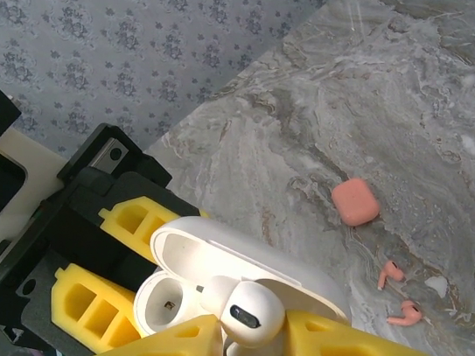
> Tell me how much farther the gripper must advance to line up with the white charging case at (x=193, y=248). Give it in cm. Tell me briefly.
I'd say 1.4 centimetres.
> Would you say the white earbud is less than 4 centimetres from the gripper's fingertips? True or false?
True
> In which direction and by how much should the end effector translate sideways to align with the white charging case at (x=193, y=248), in cm? Tell me briefly.
It's 1.7 centimetres left.
